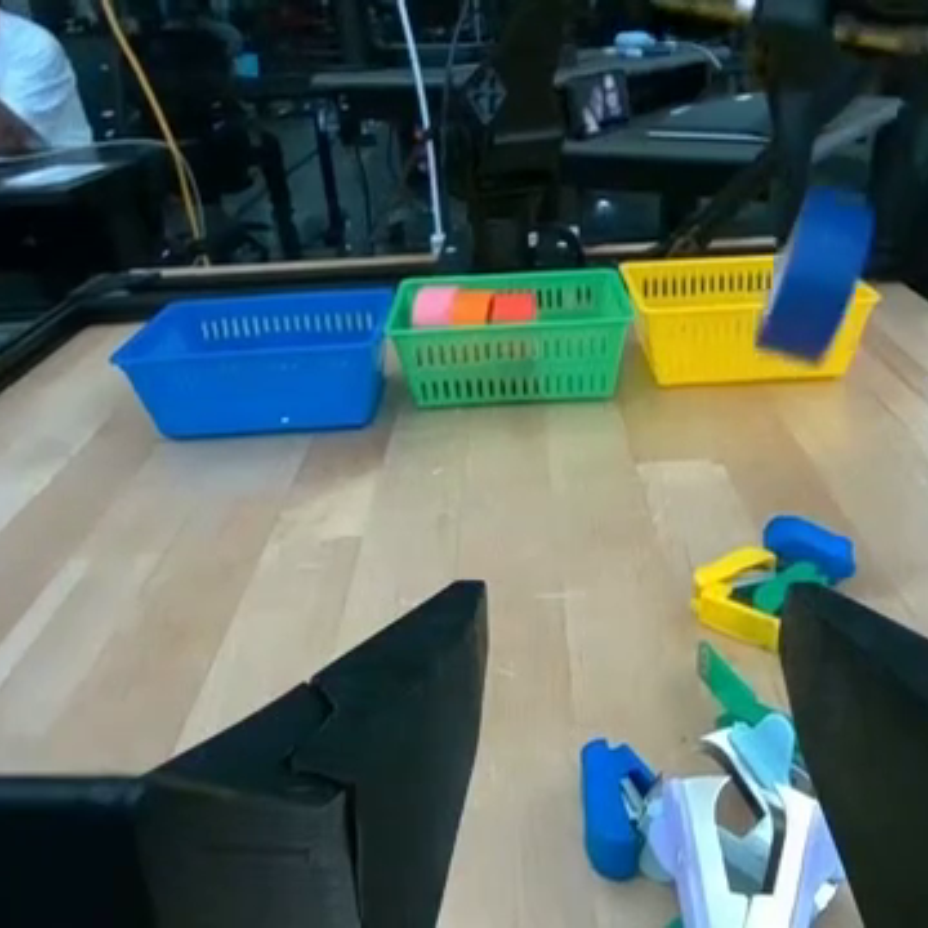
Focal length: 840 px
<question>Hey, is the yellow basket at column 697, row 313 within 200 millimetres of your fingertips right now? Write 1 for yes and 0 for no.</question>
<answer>0</answer>
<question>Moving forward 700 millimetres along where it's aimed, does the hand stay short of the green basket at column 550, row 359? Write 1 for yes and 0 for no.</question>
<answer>0</answer>
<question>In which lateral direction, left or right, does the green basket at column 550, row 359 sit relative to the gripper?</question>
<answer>Left.</answer>
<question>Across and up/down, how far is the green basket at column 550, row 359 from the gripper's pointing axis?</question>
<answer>Left 14 millimetres, down 53 millimetres.</answer>
